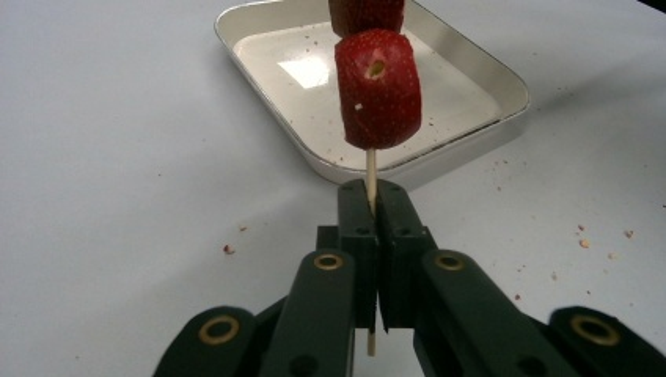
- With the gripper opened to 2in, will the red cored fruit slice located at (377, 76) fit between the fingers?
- yep
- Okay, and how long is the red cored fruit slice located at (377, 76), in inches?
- It's 1.1in long.
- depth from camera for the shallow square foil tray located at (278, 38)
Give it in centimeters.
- About 22.4cm.
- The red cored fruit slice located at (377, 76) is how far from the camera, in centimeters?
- Roughly 8.0cm.
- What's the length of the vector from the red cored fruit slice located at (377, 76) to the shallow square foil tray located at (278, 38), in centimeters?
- I'd say 16.8cm.
